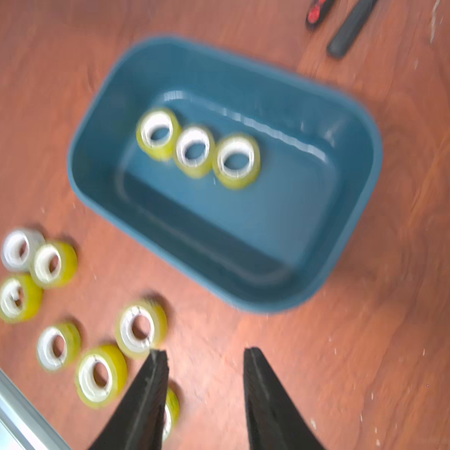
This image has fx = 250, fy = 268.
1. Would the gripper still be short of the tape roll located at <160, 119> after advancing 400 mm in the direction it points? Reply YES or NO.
NO.
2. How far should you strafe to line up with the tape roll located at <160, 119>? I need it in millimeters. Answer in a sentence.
I need to move sideways to line up with the tape roll located at <160, 119>, and the move is 58 mm left.
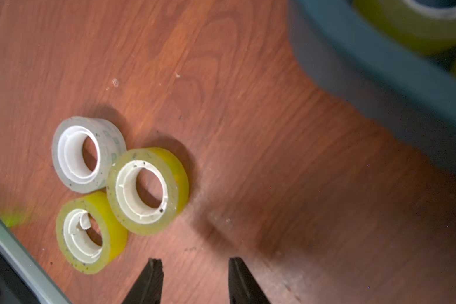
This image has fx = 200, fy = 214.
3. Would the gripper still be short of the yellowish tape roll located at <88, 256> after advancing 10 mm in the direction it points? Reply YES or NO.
YES.
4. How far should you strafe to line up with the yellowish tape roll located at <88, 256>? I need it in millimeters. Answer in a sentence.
I need to move sideways to line up with the yellowish tape roll located at <88, 256>, and the move is 78 mm left.
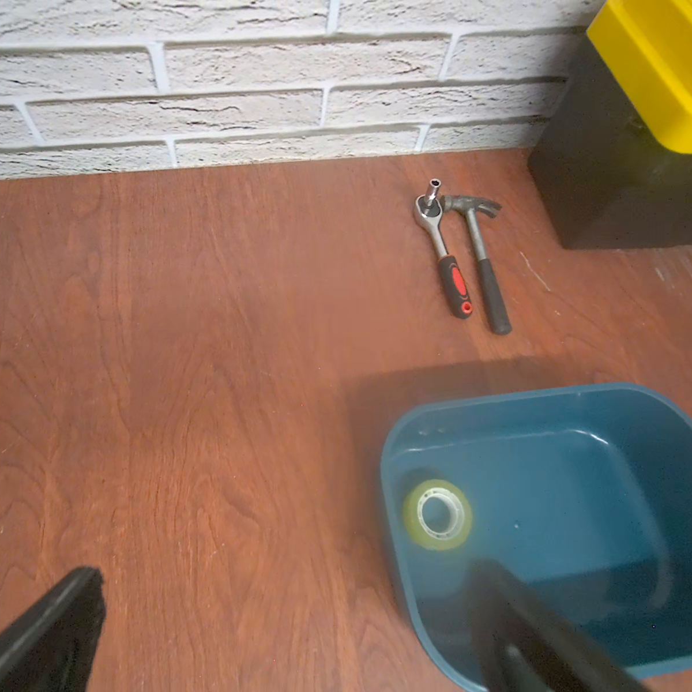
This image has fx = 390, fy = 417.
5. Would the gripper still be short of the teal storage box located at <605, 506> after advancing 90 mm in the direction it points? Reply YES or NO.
YES.
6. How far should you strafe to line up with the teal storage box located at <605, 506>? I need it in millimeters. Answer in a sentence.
I need to move sideways to line up with the teal storage box located at <605, 506>, and the move is 262 mm right.
